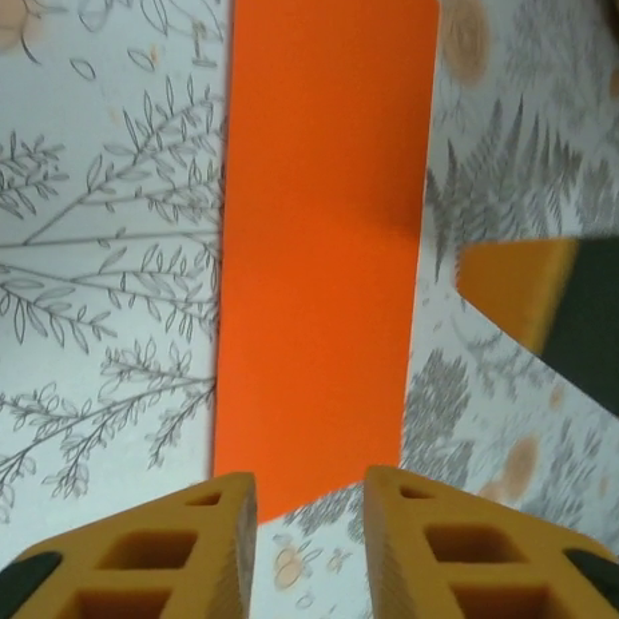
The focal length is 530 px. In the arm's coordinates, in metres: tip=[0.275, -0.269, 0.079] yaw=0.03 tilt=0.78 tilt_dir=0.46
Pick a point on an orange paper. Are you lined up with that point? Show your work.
Orange paper: at (333, 54)
Where the gripper would land if lowered vertically: (139, 399)
Offset right in the image: about 0.075 m
Offset up in the image: about 0.104 m
Image right, in the arm's axes = (cos(yaw), sin(yaw)) = (cos(0.03), sin(0.03)) = (1.000, 0.030)
Image up, in the arm's axes = (-sin(yaw), cos(yaw)) = (-0.030, 1.000)
Move = offset right * image right + offset up * image up = 0.075 * (1.000, 0.030) + 0.104 * (-0.030, 1.000) = (0.072, 0.106) m
Target = tip + move = (0.275, -0.269) + (0.072, 0.106) = (0.347, -0.163) m
Distance to move = sqrt(0.072^2 + 0.106^2) = 0.128 m
Lined up (within 0.02 m)? 0.128 >= 0.02, so no
